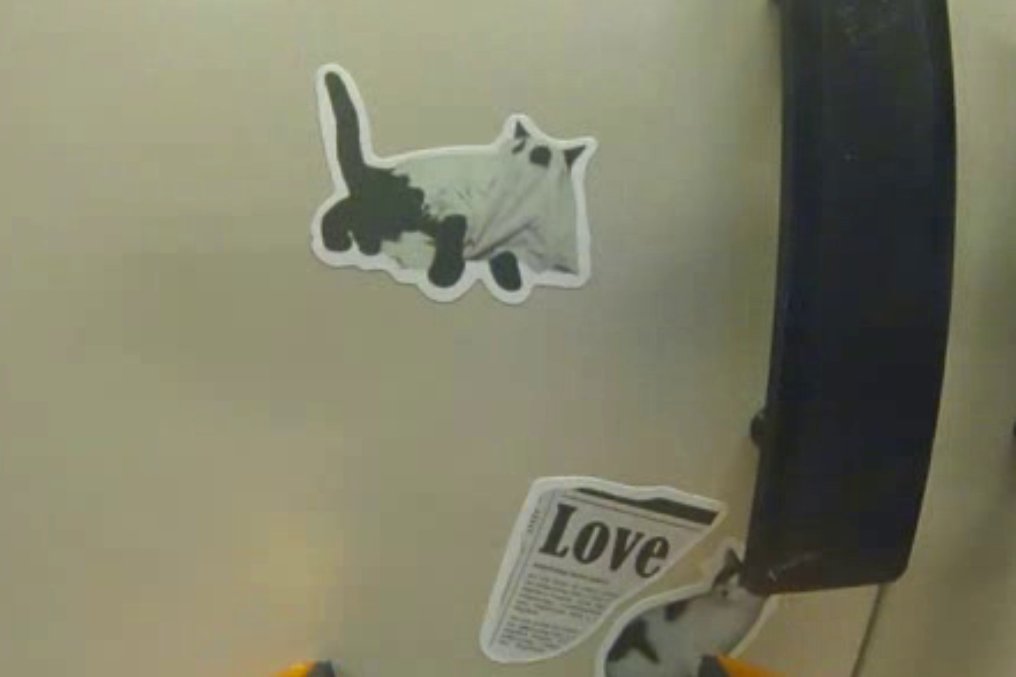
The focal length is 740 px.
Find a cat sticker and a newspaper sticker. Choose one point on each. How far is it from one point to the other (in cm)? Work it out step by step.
Cat sticker: at (455, 208), depth: about 13.3 cm
Newspaper sticker: at (577, 563), depth: about 14.3 cm
Difference in the image plane: about 8.3 cm
Depth difference = 14.3 - 13.3 = 1.0 cm
Total distance = sqrt(difference in the image plane^2 + depth difference^2) = sqrt(8.3^2 + 1.0^2) = 8.4 cm
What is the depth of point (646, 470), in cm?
14.2
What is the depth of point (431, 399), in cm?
13.7
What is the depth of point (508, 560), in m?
0.14
